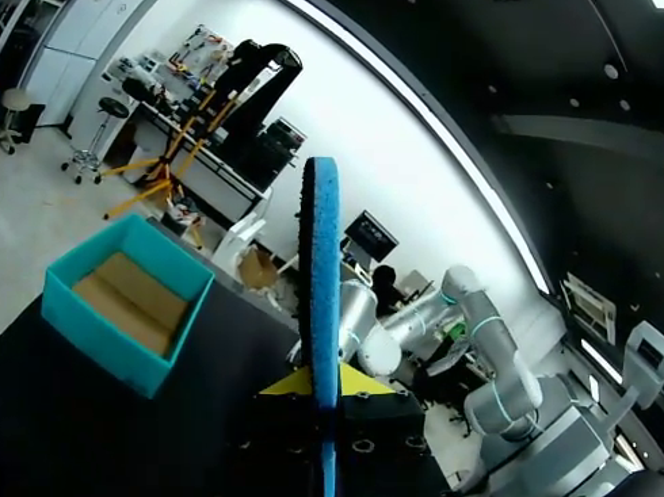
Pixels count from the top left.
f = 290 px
Input: distance the point at (121, 309) and the point at (198, 90)
In cm, please.
Output: 246
Input: Which is closest to the camera between the point at (312, 137) and the point at (122, 188)?
Output: point at (122, 188)
Input: Less than 89 cm from the camera: is that where the point at (121, 309) is?
Output: Yes.
Input: The point at (474, 473) and the point at (287, 31): distance, in cm?
Output: 376
Input: What is the true 3D distance from the point at (381, 244) to the point at (122, 188), in cm?
Output: 289
Input: Quick sanity check: the point at (198, 90) more than 140 cm out from the camera?
Output: Yes.
